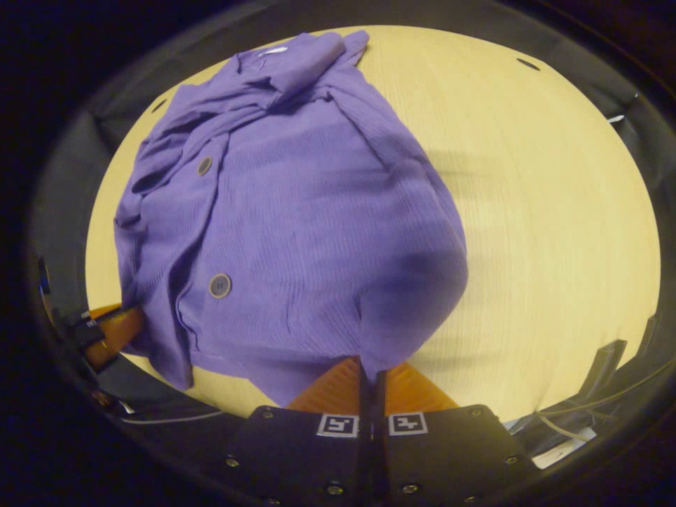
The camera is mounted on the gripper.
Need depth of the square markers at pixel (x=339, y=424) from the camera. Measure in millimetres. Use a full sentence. Along the camera's viewing axis, the square markers at pixel (x=339, y=424) is 60 mm out.
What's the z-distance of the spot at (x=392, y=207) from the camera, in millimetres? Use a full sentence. Along the camera's viewing axis, the spot at (x=392, y=207) is 132 mm out.
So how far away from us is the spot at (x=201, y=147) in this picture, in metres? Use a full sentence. Relative to the camera, the spot at (x=201, y=147) sits at a depth of 0.173 m.
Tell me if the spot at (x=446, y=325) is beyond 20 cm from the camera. no
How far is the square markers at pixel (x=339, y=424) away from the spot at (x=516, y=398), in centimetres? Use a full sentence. A string stretched from the square markers at pixel (x=339, y=424) to the spot at (x=516, y=398) would measure 16.9 cm.
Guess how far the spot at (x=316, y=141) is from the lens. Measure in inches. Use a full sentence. Looking through the camera, the spot at (x=316, y=141) is about 6.1 in away.
